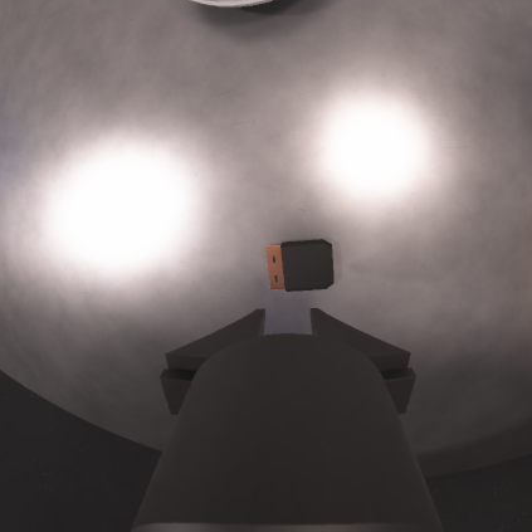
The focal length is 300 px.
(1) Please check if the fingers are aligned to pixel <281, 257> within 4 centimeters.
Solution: yes
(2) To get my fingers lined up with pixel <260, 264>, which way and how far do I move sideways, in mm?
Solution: left by 20
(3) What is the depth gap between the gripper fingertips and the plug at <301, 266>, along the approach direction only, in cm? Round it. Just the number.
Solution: 6
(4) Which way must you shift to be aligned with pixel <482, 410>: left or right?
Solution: right
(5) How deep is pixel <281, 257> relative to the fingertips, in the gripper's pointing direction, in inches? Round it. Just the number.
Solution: 2
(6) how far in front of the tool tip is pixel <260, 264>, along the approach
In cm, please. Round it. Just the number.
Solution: 7
